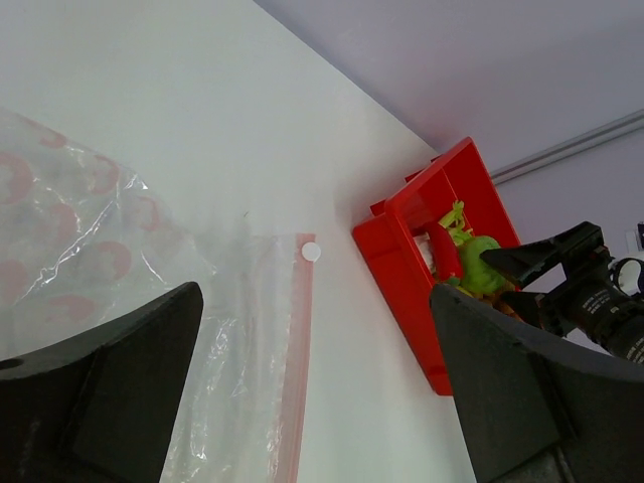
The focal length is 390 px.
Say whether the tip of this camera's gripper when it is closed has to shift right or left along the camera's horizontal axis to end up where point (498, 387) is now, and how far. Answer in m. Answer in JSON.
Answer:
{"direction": "right", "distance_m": 0.045}

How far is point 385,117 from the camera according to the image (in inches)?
27.00

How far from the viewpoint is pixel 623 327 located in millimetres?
372

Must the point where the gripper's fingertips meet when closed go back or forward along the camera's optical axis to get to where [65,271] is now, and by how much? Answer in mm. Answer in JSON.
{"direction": "forward", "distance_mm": 99}

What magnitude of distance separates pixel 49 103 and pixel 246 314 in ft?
0.703

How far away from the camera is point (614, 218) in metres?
0.764

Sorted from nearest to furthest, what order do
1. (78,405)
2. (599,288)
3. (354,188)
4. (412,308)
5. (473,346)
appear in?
(78,405), (473,346), (599,288), (412,308), (354,188)

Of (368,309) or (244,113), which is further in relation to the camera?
(368,309)

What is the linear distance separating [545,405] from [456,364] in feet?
0.162

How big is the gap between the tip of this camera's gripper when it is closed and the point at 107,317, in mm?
180

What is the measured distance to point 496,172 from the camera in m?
0.933

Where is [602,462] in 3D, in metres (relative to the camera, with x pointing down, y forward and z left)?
(0.036, 0.064, -0.046)

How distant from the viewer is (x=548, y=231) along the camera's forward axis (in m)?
0.843

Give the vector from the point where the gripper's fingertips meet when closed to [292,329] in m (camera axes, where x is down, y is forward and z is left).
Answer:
(0.061, 0.225, 0.028)

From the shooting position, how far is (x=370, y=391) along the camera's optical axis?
0.430m

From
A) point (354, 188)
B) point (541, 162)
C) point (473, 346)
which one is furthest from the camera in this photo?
point (541, 162)

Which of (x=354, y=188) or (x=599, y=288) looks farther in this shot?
(x=354, y=188)

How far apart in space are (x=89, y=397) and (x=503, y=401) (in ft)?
0.299

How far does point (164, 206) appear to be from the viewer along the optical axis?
1.033 feet

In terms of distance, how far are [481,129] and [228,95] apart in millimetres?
566

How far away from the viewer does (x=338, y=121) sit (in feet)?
1.837

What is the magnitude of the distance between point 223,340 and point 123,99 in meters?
0.212

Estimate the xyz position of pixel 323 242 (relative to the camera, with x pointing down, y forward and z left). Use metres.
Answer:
(-0.004, 0.452, 0.000)

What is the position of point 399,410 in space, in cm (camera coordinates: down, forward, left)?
(19.3, 45.8, -9.0)

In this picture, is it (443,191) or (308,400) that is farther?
(443,191)

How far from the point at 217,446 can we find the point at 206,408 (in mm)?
29

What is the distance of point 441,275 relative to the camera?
0.540 meters
